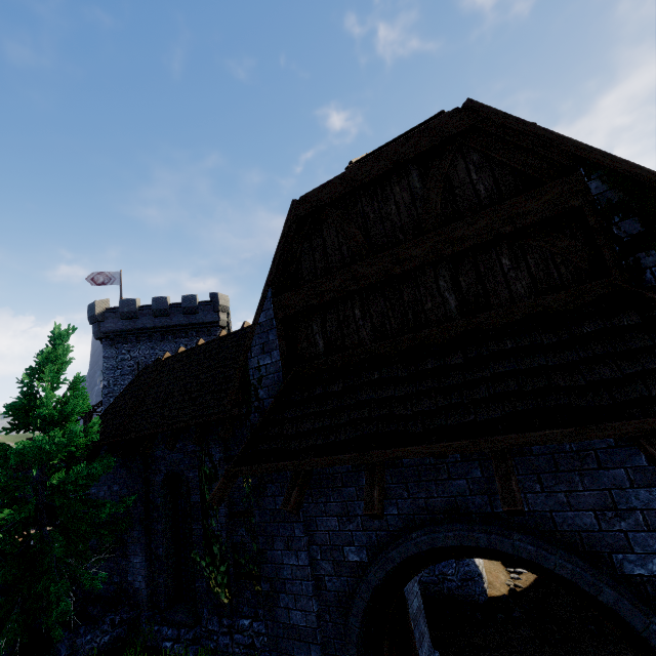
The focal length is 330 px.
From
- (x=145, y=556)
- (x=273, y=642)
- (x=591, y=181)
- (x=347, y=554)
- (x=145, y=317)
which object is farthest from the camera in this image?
(x=145, y=317)

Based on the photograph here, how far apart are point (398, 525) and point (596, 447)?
2.38 m

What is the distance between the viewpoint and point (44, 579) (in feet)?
26.9

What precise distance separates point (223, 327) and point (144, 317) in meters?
6.92

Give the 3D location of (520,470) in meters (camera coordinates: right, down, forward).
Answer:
(2.10, 1.56, 3.58)

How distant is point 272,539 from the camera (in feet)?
16.4

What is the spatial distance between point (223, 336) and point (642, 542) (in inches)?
472

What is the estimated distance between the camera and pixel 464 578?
1052cm

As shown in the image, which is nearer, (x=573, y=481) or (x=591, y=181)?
(x=573, y=481)

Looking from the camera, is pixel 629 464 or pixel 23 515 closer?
pixel 629 464

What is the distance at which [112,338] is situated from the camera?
28531 millimetres

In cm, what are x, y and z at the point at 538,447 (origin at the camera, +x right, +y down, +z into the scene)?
(227, 128, 353)

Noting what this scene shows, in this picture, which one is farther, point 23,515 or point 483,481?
point 23,515

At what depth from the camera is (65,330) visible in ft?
36.4

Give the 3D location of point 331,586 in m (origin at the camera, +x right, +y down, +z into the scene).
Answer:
(0.05, 3.53, 4.47)

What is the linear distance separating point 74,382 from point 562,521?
42.1 feet

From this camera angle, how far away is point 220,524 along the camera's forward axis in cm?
927

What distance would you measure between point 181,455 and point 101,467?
2192mm

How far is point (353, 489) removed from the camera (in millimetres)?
4512

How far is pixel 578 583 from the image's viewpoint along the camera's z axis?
302cm

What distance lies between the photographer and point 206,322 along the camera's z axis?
30.7m

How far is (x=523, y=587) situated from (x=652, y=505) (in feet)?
35.2

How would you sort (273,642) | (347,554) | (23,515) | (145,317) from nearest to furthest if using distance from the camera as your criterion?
(347,554), (273,642), (23,515), (145,317)
